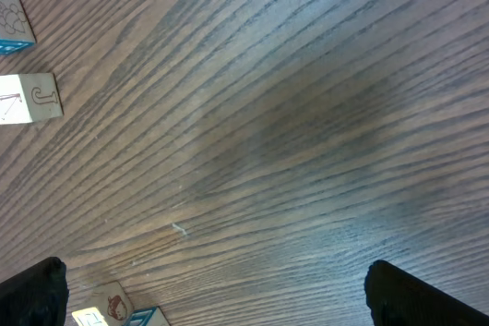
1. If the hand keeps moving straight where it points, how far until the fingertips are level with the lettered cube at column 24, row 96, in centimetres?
11.7 centimetres
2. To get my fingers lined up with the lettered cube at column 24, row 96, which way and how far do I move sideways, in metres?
0.127 metres to the left
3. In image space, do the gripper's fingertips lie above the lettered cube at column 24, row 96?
no
